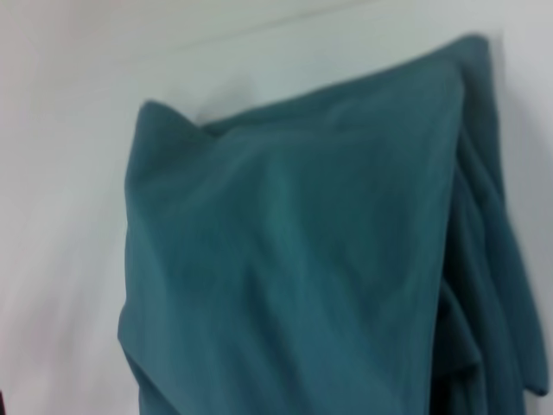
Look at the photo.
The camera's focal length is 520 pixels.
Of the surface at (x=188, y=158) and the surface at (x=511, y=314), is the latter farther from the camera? no
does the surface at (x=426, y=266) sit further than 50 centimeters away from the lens no
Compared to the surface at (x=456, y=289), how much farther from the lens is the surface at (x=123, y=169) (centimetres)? Depth difference is 19.6 centimeters.
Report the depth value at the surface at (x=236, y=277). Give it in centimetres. It's 26.8 centimeters away.
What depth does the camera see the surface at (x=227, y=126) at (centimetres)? Approximately 39.0 centimeters.
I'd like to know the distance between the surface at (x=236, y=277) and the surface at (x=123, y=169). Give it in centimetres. Around 22.7 centimeters, point to point.
